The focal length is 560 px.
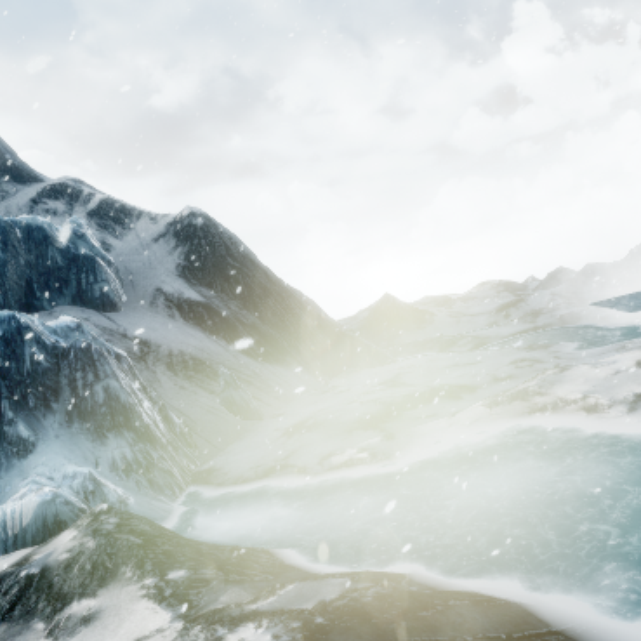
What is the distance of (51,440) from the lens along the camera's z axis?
48.8 feet

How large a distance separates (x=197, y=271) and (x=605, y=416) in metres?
21.2

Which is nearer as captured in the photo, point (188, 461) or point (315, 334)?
point (188, 461)

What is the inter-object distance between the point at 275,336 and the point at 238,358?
12.0 feet

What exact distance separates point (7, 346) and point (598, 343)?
20.6 m

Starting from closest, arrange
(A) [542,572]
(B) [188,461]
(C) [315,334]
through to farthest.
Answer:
(A) [542,572]
(B) [188,461]
(C) [315,334]

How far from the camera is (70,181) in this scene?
1389 inches

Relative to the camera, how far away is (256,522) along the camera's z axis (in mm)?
11762

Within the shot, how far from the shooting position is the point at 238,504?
42.7ft

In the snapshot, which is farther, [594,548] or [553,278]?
[553,278]

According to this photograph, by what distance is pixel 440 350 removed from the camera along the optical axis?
3148 centimetres

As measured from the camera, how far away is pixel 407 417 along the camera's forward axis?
15439 mm

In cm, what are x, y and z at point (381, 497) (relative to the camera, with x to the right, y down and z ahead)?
(127, 360, 1109)

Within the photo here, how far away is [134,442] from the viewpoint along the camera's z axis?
50.1 feet

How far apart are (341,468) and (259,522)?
2229 mm

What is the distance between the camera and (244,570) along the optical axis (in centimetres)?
777

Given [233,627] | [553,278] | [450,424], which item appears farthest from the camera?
[553,278]

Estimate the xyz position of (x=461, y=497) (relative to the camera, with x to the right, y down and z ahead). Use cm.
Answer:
(264, 331, 1001)

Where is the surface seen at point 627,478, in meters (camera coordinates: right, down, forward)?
(5.22, 2.70, 8.76)

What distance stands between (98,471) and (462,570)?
9.89 m

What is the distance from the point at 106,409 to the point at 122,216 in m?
20.0

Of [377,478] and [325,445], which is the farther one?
[325,445]

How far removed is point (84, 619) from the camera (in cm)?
704
